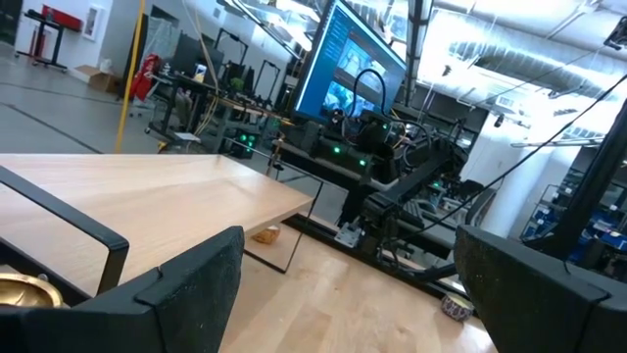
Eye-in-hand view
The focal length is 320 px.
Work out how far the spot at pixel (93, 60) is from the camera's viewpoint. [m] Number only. 5.901
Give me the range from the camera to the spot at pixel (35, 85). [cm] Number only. 460.7
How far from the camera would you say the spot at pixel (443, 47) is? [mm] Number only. 4401
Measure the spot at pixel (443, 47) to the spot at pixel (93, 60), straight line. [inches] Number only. 242.8
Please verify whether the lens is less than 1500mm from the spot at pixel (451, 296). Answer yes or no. yes
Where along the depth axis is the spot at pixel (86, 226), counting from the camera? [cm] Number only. 16.2
